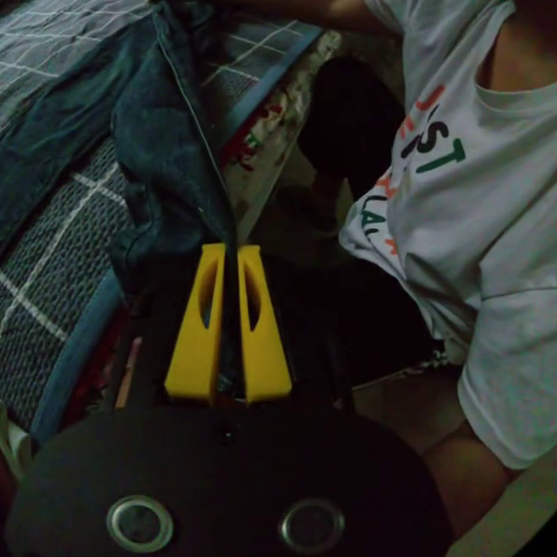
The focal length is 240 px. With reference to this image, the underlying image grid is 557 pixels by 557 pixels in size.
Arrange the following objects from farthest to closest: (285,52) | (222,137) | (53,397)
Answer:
(285,52)
(222,137)
(53,397)

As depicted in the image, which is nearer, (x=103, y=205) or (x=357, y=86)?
(x=103, y=205)

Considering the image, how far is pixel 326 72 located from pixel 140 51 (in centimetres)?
59.2

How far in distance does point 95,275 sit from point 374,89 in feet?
2.875

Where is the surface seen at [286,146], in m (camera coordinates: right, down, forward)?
(0.031, -0.332, 0.566)

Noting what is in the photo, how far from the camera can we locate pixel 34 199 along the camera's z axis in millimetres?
298

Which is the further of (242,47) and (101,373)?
(242,47)

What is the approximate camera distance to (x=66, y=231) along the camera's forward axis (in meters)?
0.316

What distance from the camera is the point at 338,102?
2.018 ft

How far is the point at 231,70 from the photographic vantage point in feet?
1.660

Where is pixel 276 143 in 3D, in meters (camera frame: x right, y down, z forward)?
(0.005, -0.323, 0.537)

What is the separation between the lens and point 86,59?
0.372 meters

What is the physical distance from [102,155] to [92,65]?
1.315 feet

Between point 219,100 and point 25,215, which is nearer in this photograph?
point 25,215

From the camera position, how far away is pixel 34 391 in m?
0.247

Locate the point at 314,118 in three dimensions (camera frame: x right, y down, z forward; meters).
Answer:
(0.138, -0.513, 0.696)

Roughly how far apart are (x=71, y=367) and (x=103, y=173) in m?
0.359

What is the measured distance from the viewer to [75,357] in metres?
0.285

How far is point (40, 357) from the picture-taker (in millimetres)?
263

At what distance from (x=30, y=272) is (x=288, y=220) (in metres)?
1.100

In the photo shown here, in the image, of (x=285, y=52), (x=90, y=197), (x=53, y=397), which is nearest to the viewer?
(x=53, y=397)

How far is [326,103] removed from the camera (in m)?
0.635

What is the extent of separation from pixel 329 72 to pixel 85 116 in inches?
28.27
